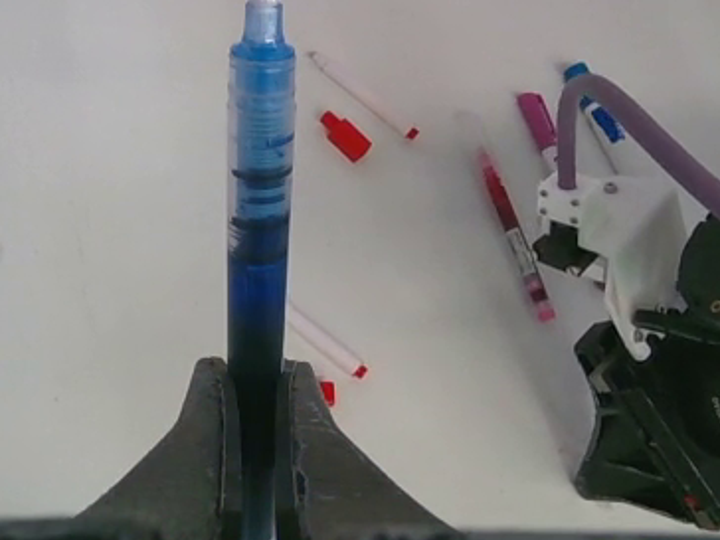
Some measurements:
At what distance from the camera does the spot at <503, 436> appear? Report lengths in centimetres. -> 44.0 cm.
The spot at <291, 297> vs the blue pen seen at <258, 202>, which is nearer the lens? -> The blue pen seen at <258, 202>.
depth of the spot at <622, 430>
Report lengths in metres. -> 0.385 m.
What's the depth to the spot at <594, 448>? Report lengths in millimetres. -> 408 mm.
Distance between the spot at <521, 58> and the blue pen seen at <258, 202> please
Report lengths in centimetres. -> 46.7 cm.
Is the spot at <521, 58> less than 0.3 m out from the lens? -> No.
